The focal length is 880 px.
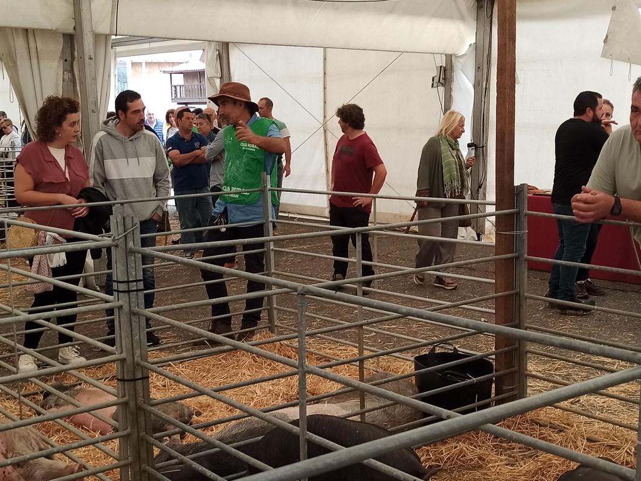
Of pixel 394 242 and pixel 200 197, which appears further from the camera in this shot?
pixel 394 242

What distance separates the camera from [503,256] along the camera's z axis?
497 centimetres

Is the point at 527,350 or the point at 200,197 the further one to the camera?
the point at 200,197

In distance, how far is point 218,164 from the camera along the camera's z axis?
10.4 metres

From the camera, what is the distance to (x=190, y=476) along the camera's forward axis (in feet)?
12.9

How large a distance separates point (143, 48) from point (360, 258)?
14590 mm

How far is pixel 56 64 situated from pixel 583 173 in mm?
5073

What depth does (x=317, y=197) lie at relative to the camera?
50.8 ft

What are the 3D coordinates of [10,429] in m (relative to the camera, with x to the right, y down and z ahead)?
(-1.34, 0.82, 3.80)

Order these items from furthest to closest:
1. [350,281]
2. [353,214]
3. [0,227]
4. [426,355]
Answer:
1. [0,227]
2. [353,214]
3. [426,355]
4. [350,281]

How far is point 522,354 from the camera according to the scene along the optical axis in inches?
200

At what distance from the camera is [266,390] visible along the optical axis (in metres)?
5.79

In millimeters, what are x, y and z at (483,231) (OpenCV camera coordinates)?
(2209, -112, 12003)

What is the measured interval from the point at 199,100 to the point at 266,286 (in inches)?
641

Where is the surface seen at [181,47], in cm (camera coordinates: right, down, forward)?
(-273, -378, 1779)

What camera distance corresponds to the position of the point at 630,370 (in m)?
1.55

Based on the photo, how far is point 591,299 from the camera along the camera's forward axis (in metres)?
8.28

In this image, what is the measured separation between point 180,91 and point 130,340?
70.2ft

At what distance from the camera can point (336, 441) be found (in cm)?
348

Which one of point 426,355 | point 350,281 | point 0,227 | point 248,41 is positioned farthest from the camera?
point 0,227

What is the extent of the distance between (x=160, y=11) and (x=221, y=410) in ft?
16.0

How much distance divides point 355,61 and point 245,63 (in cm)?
254

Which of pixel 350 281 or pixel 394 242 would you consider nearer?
pixel 350 281
